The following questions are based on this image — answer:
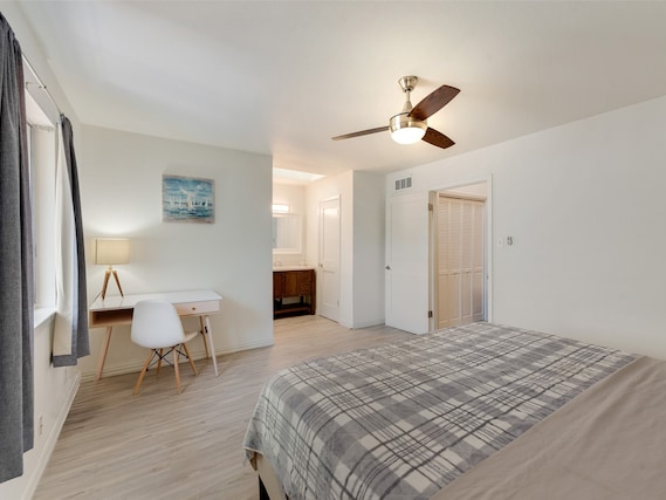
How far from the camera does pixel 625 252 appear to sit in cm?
245

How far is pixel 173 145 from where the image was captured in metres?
3.35

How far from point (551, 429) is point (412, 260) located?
11.2ft

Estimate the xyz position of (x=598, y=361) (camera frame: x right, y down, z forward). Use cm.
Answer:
(147, 62, 166)

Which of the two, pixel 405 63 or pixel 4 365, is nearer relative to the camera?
pixel 4 365

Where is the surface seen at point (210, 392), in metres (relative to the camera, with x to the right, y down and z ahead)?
(-1.08, 1.25, 2.68)

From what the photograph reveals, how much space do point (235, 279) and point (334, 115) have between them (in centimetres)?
220

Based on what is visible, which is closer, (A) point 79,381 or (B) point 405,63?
(B) point 405,63

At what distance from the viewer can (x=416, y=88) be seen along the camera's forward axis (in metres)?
2.19

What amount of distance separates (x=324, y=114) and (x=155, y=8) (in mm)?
1378

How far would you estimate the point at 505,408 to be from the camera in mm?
1172

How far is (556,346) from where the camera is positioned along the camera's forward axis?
192cm

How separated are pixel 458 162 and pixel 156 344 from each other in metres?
3.79

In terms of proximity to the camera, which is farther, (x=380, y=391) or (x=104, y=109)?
(x=104, y=109)

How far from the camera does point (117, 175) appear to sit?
10.1 feet

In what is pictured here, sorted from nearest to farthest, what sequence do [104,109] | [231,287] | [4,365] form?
[4,365] < [104,109] < [231,287]

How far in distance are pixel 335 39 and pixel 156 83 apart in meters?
1.37

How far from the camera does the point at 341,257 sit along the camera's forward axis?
16.0 ft

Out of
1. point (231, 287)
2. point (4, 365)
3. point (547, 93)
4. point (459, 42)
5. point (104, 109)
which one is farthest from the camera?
point (231, 287)

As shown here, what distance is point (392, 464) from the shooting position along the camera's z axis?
88cm

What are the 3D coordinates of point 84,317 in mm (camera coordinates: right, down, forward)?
(-1828, 501, 2264)

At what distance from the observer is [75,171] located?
2320 millimetres

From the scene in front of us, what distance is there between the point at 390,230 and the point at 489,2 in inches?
136
